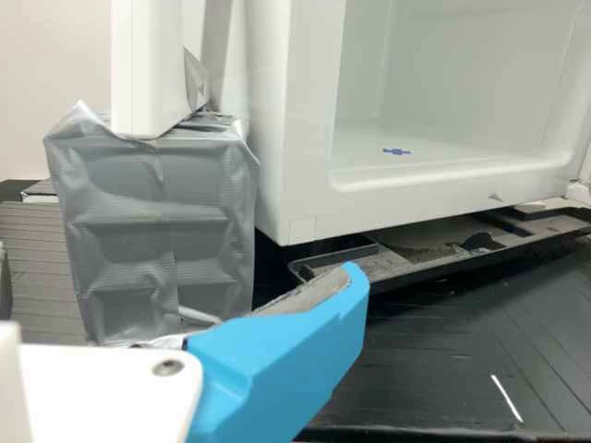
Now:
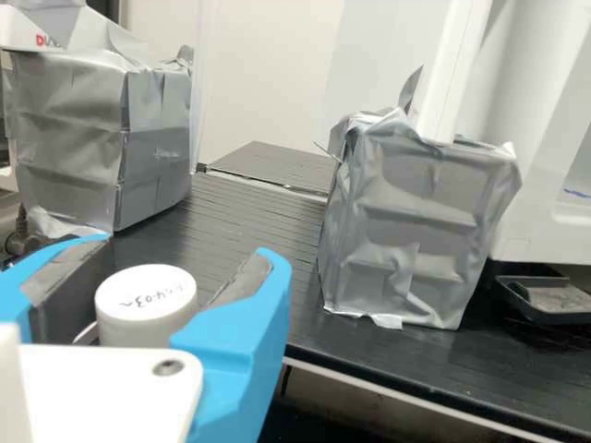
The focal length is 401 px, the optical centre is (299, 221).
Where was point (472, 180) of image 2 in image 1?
[202, 171]
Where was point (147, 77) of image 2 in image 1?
out of view
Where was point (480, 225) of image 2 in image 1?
[232, 218]
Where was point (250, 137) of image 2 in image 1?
hidden
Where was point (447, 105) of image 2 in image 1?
[136, 90]
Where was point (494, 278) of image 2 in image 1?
[288, 265]
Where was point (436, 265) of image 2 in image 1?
[201, 270]
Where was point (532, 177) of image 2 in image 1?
[291, 152]
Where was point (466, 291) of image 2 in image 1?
[245, 289]
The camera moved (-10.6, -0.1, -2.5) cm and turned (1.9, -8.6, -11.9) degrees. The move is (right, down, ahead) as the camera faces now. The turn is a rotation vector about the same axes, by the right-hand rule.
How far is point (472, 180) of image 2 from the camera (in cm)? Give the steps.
Same point in image 1: (202, 171)
Lens distortion: small
With the camera's turn undone = (202, 171) rotated by (-1.9, 8.6, 11.9) degrees = (274, 173)
Shift in x = 274 - 472 = -198 px
Pixels from centre = 274 - 299 = -25 px
Depth = (focal length * move right - pixels from centre * move ahead) / shift = (401 * (-10.6) - (-25) * (-2.5)) / (-198) = (-4250.6 - 62.5) / (-198) = -4313.1 / (-198) = 21.8 cm
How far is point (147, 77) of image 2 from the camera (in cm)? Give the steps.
Same point in image 1: out of view, so can't triangulate
Depth: about 27.3 cm
